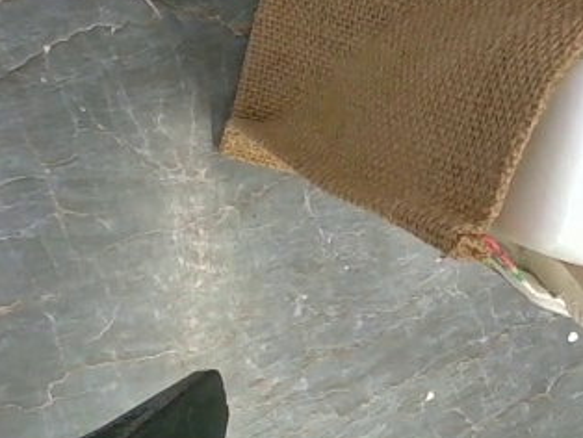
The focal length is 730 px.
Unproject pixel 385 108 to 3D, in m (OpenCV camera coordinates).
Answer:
(0.027, -0.031, 0.205)

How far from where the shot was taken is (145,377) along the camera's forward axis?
0.994 feet

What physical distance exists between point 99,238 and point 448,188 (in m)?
0.157

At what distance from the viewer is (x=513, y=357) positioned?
379 mm

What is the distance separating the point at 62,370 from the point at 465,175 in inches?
7.43

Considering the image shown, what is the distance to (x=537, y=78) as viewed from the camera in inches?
6.14

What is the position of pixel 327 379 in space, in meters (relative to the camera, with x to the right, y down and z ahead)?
(0.017, 0.075, 0.337)

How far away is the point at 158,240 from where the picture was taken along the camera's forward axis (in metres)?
0.292

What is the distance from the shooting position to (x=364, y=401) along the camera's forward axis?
348 mm

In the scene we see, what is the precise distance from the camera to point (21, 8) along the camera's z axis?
0.259 meters

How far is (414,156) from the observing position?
0.606ft

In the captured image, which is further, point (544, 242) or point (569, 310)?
point (569, 310)

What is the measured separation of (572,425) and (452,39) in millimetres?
307

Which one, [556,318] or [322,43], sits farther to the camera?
[556,318]

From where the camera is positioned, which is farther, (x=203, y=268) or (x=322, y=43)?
(x=203, y=268)

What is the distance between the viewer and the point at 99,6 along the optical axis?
266mm

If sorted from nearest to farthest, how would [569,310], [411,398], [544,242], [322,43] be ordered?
[544,242] → [569,310] → [322,43] → [411,398]

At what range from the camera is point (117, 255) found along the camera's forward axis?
0.288m

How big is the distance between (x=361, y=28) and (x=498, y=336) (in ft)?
0.646

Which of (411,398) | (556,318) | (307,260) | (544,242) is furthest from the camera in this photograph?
(556,318)

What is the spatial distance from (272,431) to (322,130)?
15.8 centimetres

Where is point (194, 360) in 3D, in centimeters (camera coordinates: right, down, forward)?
(-4.0, 5.9, 30.9)
